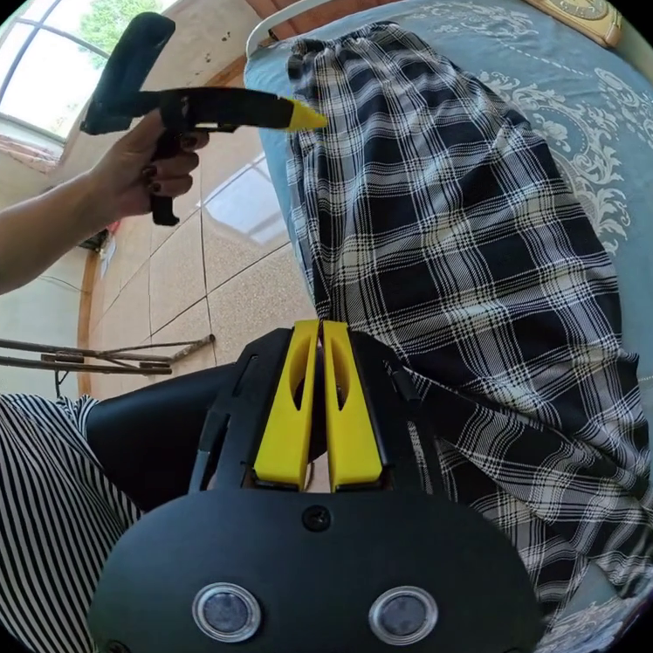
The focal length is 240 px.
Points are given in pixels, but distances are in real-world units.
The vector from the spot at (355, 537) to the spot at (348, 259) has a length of 16.5 cm.
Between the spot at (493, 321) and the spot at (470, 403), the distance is 5.2 cm.
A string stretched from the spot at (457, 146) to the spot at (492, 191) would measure 4.9 cm.
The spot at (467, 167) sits 14.5 cm from the camera.
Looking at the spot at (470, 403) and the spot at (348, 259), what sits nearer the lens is the spot at (470, 403).
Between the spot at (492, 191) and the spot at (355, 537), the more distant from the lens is the spot at (492, 191).
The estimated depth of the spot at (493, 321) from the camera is 13.3 cm.
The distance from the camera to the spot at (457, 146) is 15.0 cm.
